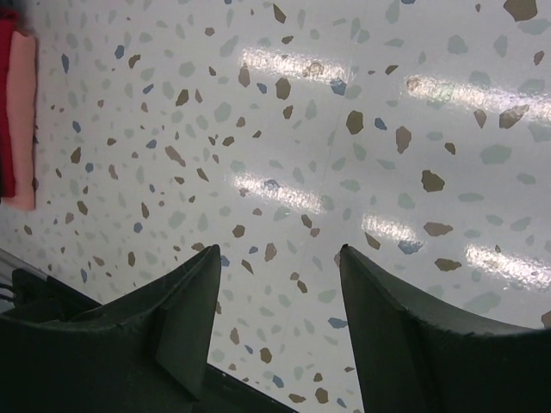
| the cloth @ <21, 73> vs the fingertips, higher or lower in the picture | higher |
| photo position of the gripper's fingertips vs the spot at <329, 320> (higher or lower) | higher |
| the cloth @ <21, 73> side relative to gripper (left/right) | left |
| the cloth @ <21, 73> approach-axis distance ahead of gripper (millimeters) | 304 |
